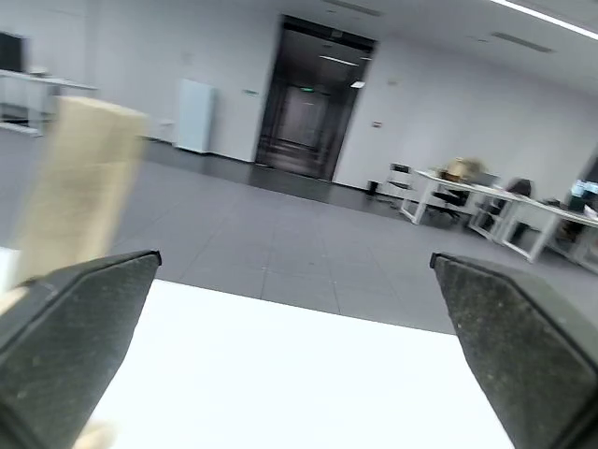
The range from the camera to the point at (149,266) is 4 in.
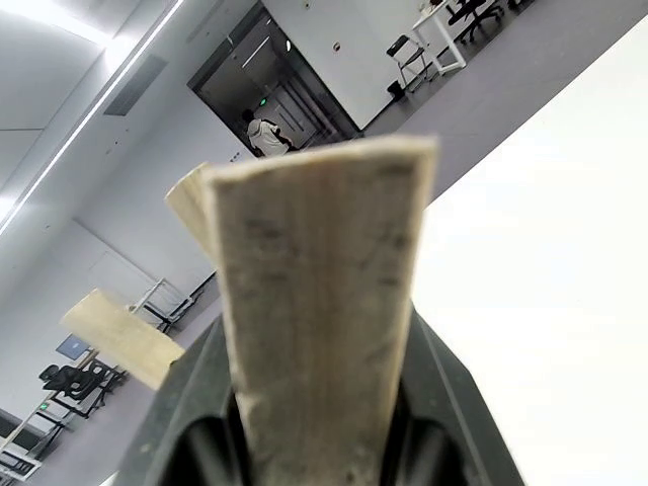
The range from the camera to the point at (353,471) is 2 in.
